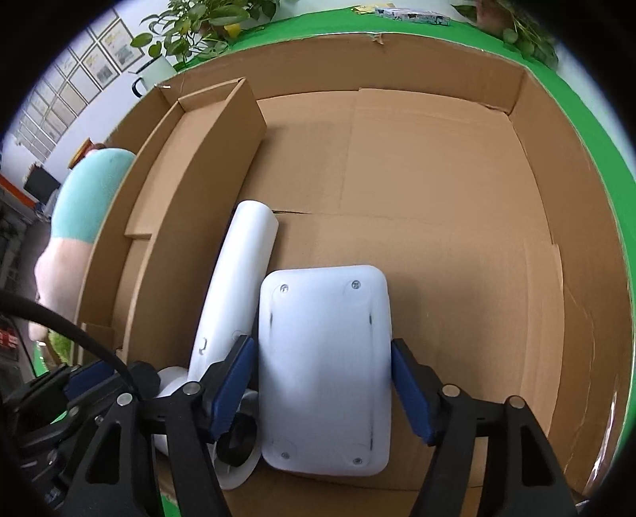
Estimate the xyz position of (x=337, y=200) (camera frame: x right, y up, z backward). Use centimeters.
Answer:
(1.2, 5.1, -16.3)

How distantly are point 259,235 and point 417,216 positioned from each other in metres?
0.099

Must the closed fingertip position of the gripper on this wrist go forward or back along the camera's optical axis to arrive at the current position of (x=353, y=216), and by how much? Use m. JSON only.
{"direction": "forward", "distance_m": 0.027}

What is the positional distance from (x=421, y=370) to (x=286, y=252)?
0.108 metres

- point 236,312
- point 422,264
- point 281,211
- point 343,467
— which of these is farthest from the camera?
point 281,211

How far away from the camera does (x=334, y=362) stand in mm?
104

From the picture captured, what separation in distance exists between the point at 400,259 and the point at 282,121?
0.584 feet

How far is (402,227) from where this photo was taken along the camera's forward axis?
0.484 feet

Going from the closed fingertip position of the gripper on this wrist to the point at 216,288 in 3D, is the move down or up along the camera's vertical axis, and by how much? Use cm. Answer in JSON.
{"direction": "up", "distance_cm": 2.9}

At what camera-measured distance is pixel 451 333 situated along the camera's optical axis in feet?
0.398

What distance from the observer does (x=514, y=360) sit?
0.106 metres

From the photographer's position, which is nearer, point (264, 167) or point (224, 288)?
point (224, 288)

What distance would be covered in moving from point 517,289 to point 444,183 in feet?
0.294

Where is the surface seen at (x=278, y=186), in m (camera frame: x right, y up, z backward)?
(-0.032, 0.067, -0.178)

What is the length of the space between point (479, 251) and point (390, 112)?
0.487 ft

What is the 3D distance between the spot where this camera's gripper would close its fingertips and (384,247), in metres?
0.067

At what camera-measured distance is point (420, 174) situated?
0.516 feet

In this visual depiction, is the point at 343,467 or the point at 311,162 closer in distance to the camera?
the point at 343,467

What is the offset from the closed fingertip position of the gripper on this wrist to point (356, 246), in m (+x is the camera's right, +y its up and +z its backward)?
(0.021, 0.054, -0.020)

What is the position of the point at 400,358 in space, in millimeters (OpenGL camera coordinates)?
(35, -36, -98)

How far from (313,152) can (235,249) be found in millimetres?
111

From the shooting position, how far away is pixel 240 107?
145 mm

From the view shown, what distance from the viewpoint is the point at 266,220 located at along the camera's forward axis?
13.7 centimetres

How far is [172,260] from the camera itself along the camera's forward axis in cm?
11.9

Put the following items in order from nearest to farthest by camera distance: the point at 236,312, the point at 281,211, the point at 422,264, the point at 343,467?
the point at 343,467, the point at 236,312, the point at 422,264, the point at 281,211

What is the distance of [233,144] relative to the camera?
5.95 inches

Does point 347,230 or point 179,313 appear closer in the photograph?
point 179,313
